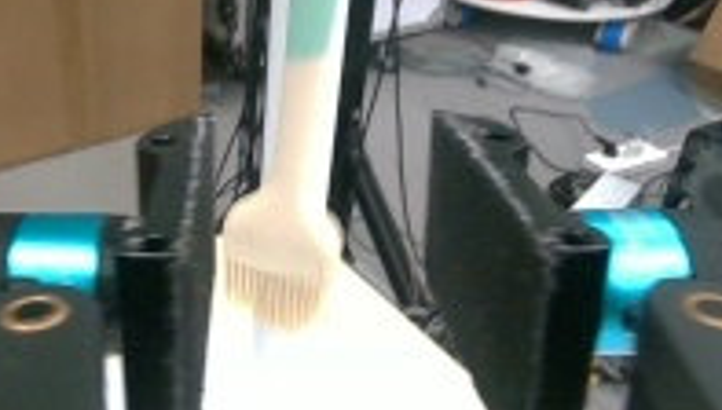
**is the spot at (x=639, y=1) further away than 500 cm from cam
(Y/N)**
N

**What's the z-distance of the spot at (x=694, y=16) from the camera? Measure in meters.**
I'd estimate 2.876 m.

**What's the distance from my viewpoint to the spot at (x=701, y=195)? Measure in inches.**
61.1 in or so.

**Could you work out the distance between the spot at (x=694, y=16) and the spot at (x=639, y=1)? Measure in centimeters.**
My estimate is 19.6 cm.

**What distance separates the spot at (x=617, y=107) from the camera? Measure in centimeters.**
Maybe 241.2 cm.

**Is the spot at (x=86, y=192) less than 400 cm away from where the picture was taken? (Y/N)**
Y

